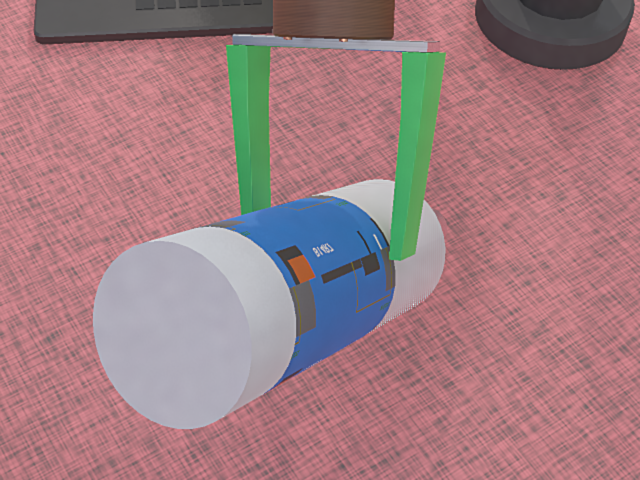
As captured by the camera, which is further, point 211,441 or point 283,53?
point 283,53

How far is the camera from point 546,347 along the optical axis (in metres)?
0.739

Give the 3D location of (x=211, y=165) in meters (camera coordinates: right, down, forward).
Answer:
(-0.086, -0.059, 0.832)

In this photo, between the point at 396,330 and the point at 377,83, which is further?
the point at 377,83

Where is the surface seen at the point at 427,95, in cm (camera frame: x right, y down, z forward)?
(5.7, -7.7, 55.9)

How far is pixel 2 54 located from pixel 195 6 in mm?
171

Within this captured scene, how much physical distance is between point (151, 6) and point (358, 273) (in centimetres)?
46.8

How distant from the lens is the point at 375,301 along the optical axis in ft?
1.880

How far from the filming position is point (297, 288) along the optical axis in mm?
497

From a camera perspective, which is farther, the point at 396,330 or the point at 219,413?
the point at 396,330

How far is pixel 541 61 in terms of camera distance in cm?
90.9

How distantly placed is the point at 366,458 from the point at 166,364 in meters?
0.238

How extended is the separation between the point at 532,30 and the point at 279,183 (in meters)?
0.261

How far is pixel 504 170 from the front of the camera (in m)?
0.842

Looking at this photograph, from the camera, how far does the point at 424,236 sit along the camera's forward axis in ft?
2.080

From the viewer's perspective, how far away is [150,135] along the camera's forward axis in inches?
33.43

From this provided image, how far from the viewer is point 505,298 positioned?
76.4 cm
